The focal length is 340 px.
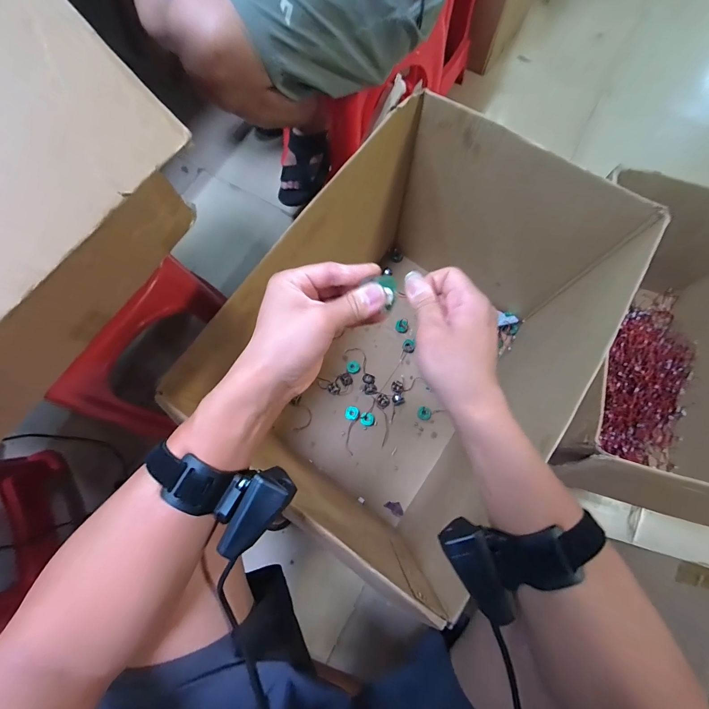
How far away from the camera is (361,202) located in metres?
0.645

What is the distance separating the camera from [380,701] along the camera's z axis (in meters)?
0.421

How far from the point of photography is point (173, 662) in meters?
0.289

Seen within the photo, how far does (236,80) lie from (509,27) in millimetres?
1252

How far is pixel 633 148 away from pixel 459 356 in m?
1.367

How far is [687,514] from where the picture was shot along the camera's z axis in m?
0.815

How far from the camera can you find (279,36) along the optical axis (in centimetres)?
44.8

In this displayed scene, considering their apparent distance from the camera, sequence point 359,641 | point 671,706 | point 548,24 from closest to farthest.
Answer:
point 671,706 < point 359,641 < point 548,24

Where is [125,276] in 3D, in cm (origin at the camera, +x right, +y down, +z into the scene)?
(-29.3, -9.9, 43.0)

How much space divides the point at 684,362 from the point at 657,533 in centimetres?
56.3

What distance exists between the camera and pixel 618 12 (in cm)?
136.2

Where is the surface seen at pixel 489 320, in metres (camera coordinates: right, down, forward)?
(0.106, -0.027, 0.262)

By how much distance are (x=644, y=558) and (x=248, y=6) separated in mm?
977

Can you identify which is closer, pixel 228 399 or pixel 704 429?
pixel 228 399

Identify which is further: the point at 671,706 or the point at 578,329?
the point at 578,329

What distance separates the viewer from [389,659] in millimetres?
667

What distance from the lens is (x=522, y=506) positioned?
0.813 feet

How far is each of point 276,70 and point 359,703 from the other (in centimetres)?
86.8

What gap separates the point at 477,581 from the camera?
0.263m

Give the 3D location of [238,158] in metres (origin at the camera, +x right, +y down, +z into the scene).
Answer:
(-0.380, -0.645, 1.107)

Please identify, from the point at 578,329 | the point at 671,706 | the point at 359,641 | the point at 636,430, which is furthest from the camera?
the point at 636,430

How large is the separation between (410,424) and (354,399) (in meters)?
0.153
